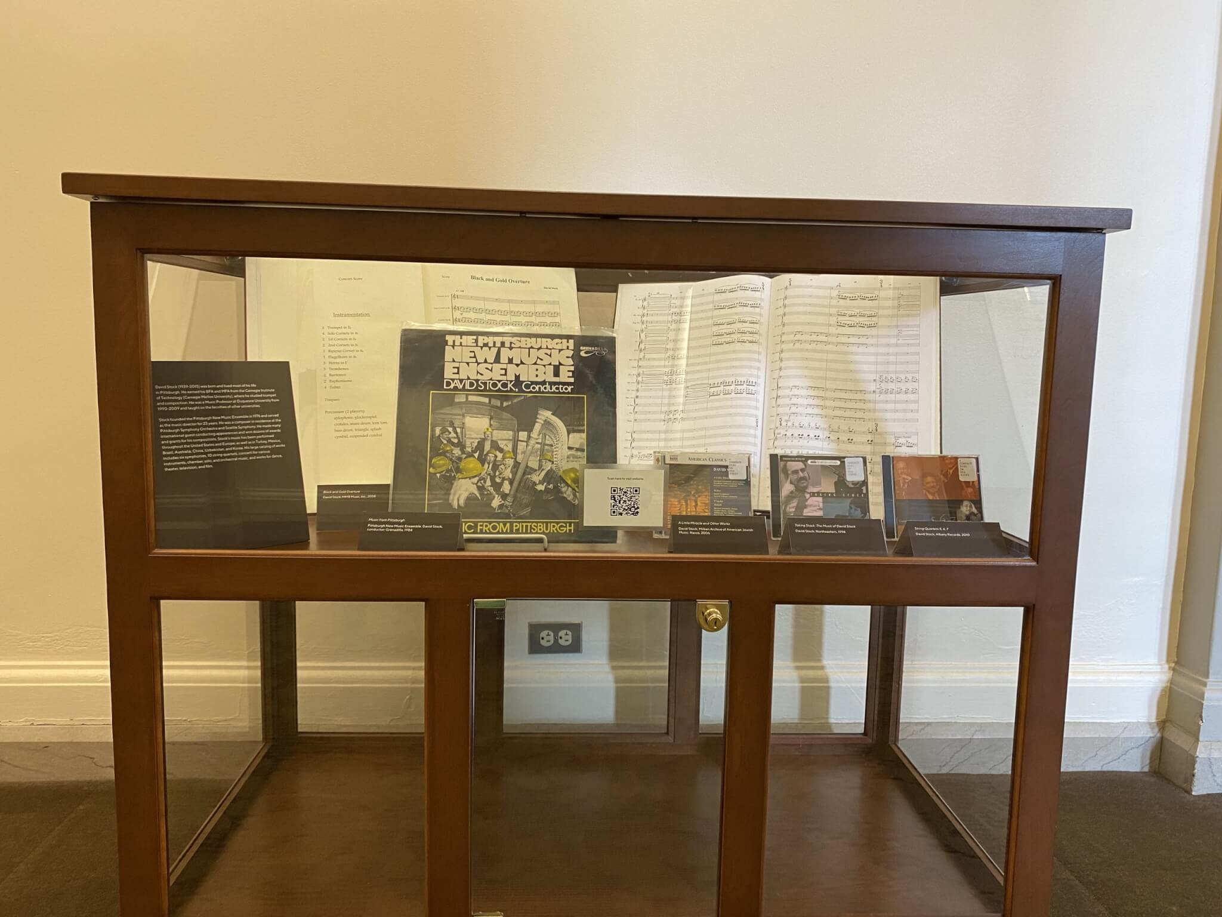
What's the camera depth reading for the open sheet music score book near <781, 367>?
It's roughly 1.47m from the lens.
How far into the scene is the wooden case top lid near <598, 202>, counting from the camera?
1.30m from the camera.
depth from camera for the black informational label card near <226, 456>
I'd estimate 1.37m.
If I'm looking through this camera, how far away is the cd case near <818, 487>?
That's 1.44m.
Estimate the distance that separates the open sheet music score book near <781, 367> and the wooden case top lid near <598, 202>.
Looks like 0.38m.
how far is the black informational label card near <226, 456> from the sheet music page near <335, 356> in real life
My estimate is 0.20m.
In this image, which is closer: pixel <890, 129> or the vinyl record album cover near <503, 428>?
The vinyl record album cover near <503, 428>.
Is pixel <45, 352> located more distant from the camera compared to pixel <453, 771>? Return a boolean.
True
